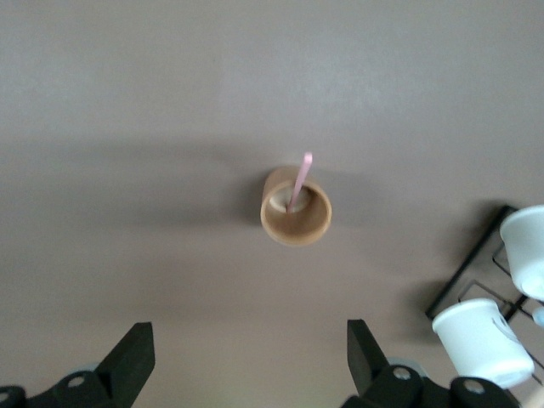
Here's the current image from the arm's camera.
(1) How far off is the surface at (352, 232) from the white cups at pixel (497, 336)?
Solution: 22.7 cm
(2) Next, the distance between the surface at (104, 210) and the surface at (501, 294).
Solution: 65.8 cm
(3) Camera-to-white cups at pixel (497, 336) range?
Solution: 40.9 cm
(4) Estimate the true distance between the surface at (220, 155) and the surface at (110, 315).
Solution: 34.1 cm
